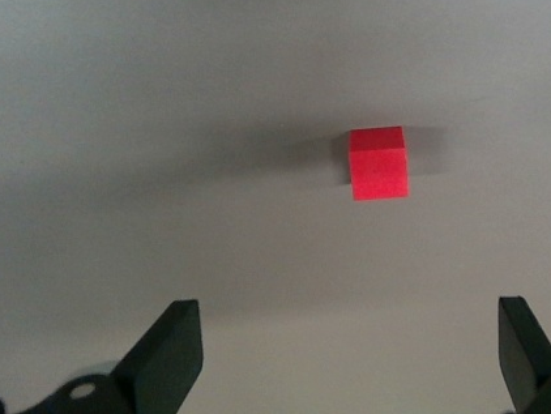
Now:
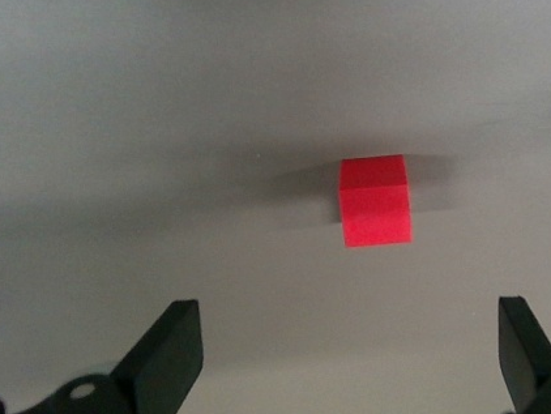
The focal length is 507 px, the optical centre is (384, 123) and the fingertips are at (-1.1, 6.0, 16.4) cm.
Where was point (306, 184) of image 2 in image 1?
[318, 150]
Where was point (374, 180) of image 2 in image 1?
[376, 146]
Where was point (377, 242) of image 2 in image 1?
[381, 196]
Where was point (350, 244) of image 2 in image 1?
[358, 198]
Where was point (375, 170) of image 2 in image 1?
[377, 138]
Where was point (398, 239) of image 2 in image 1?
[400, 194]
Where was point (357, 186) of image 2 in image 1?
[362, 149]
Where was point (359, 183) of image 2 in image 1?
[364, 148]
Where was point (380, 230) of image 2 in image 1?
[383, 186]
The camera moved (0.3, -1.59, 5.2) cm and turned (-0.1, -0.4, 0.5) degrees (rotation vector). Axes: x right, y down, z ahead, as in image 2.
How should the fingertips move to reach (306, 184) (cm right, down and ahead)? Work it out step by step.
Same point in image 1: (318, 150)
Lens distortion: small
Corrected for the turn = (318, 150) rotated by (0.1, 0.4, -0.5) degrees = (322, 150)
Shift in y = 150 - 184 = -34 px
Pixels from centre = 150 - 123 = 27 px
Depth = (focal length * move down - pixels from centre * move ahead) / shift = (507 * (-1.59) - 27 * 5.2) / (-34) = (-806.13 - 140.4) / (-34) = -946.53 / (-34) = 27.8 cm
Right of the camera = (x - centre x) * depth / focal length = (306 - 384) * 27.8 / 507 = -4.3 cm
Down from the camera = (y - centre y) * depth / focal length = (184 - 123) * 27.8 / 507 = 3.3 cm
From the fingertips = (right, down, depth) - fingertips = (-4.3, 3.3, 27.8) - (-1.1, 6.0, 16.4) = (-3.2, -2.7, 11.4) cm
Is that point where the fingertips would close? no
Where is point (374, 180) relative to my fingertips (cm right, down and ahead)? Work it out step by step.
Same point in image 1: (376, 146)
Lens distortion: small
Corrected for the turn = (376, 146) rotated by (0.1, 0.4, -0.5) degrees = (380, 145)
Shift in y = 145 - 180 = -35 px
Pixels from centre = 145 - 123 = 22 px
Depth = (focal length * move down - pixels from centre * move ahead) / shift = (507 * (-1.59) - 22 * 5.2) / (-35) = (-806.13 - 114.4) / (-35) = -920.53 / (-35) = 26.3 cm
Right of the camera = (x - centre x) * depth / focal length = (374 - 384) * 26.3 / 507 = -0.5 cm
Down from the camera = (y - centre y) * depth / focal length = (180 - 123) * 26.3 / 507 = 3.0 cm
From the fingertips = (right, down, depth) - fingertips = (-0.5, 3.0, 26.3) - (-1.1, 6.0, 16.4) = (0.6, -3.0, 9.9) cm
Is that point where the fingertips would close? no
